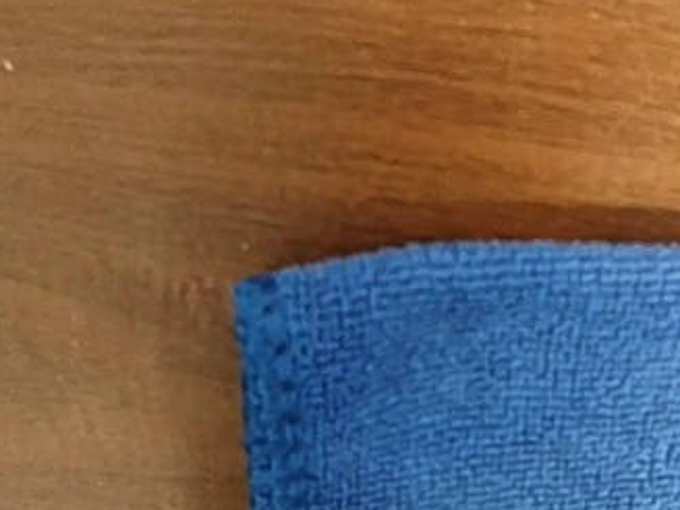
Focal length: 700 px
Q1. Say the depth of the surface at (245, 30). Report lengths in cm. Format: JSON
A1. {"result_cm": 8.1}

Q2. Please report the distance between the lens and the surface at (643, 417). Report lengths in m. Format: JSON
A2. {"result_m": 0.084}

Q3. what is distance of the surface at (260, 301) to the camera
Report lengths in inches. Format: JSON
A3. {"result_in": 3.3}

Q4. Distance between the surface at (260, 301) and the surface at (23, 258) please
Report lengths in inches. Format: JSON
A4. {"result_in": 1.4}

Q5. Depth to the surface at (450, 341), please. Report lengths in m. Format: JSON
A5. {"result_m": 0.084}

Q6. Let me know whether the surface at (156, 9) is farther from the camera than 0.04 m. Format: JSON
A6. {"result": true}

